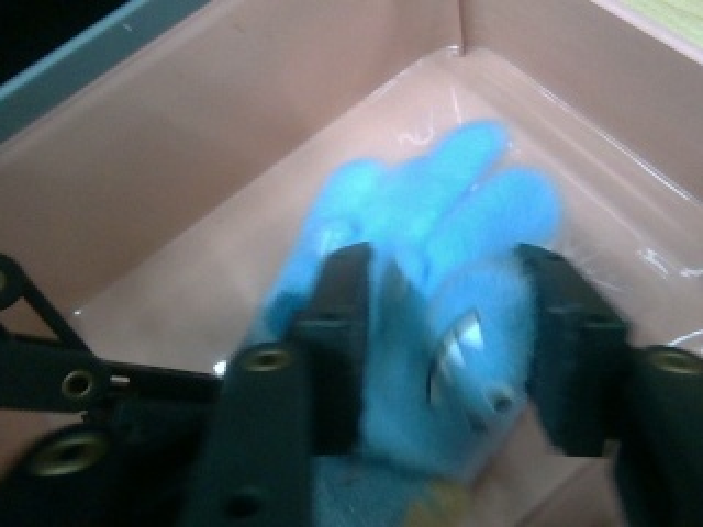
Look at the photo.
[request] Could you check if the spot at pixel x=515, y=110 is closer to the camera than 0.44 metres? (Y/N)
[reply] Y.
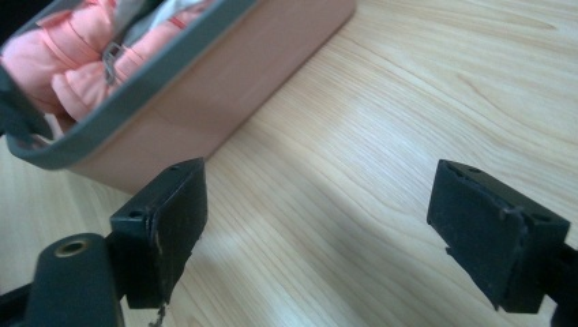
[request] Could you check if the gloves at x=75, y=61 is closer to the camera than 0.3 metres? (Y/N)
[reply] Y.
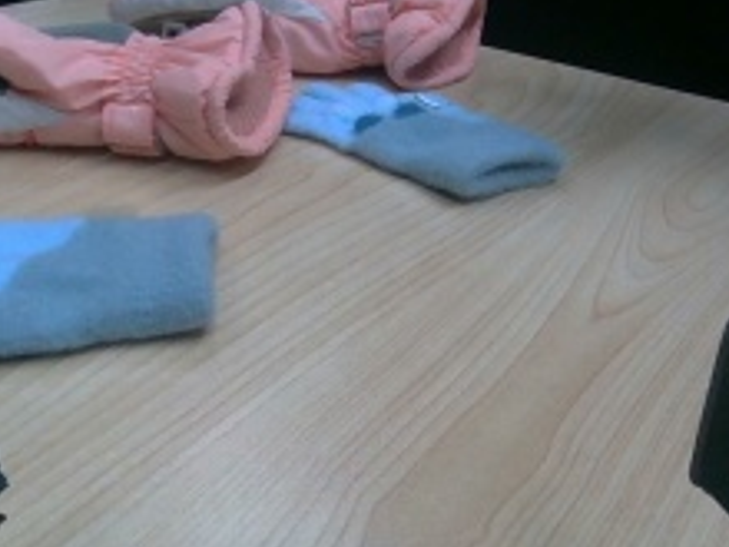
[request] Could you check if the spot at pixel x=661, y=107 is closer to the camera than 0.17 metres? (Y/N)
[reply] N.
